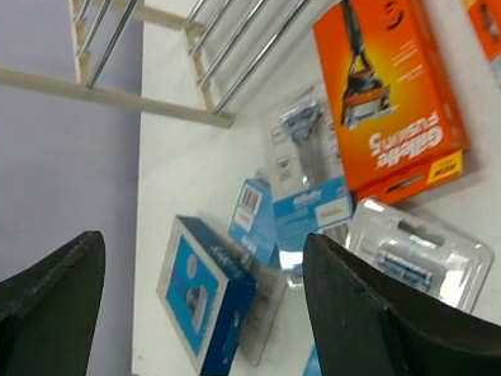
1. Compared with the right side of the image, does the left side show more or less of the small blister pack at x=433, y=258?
less
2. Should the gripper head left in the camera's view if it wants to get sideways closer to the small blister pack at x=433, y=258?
no
